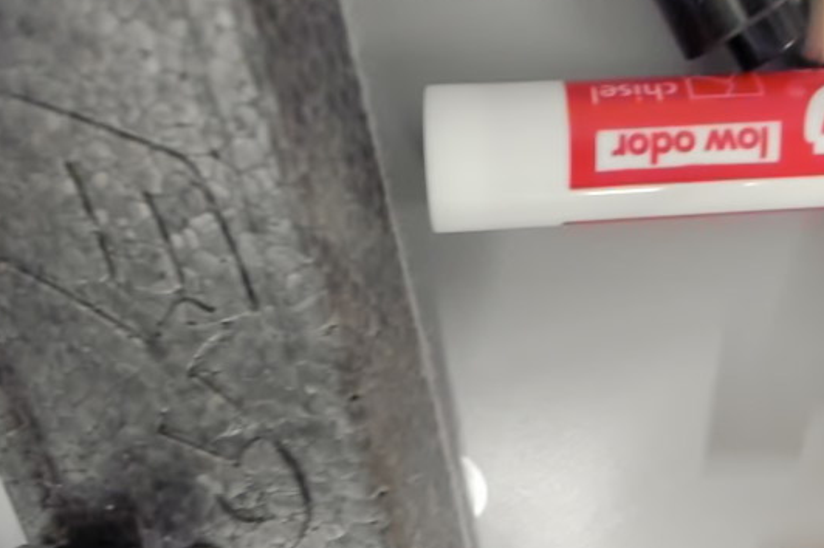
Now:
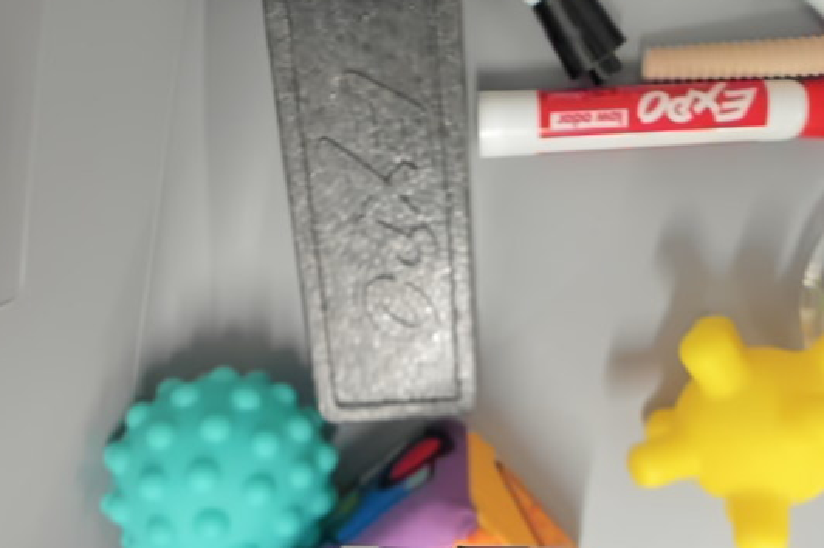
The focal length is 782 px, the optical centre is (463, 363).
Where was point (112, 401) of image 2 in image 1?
out of view
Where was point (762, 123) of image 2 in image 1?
out of view
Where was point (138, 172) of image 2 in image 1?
out of view
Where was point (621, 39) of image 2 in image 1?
out of view
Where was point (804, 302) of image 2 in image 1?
out of view
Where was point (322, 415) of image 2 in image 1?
out of view
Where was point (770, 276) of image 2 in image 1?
out of view
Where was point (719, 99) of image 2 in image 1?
out of view
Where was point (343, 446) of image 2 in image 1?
out of view
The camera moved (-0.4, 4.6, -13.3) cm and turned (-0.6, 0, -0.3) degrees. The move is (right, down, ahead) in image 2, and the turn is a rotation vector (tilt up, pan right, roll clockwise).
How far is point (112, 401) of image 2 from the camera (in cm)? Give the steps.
In image 1: out of view, so can't triangulate
Depth by eye ≈ 23.3 cm
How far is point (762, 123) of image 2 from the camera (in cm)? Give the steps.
In image 1: out of view, so can't triangulate
Depth by eye ≈ 22.7 cm
